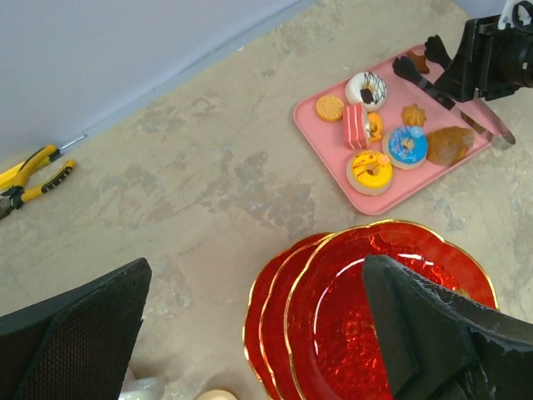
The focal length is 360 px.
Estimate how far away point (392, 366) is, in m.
0.119
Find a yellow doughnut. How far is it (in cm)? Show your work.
Pixel: (368, 170)
Endpoints: (346, 172), (392, 172)
Size in the image = 392 - 346 = 46 px
Actual size ≈ 6.7 cm
Depth = focal length * actual size / size in the image = 360 * 6.7 / 46 = 52.4 cm
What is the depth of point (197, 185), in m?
0.530
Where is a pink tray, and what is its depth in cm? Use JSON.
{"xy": [321, 132], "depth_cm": 57.4}
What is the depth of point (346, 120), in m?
0.556
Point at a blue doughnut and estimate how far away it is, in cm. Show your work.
Pixel: (407, 157)
Endpoints: (407, 126), (407, 168)
Size in the image = 168 - 126 = 42 px
Actual size ≈ 6.5 cm
Depth = focal length * actual size / size in the image = 360 * 6.5 / 42 = 55.7 cm
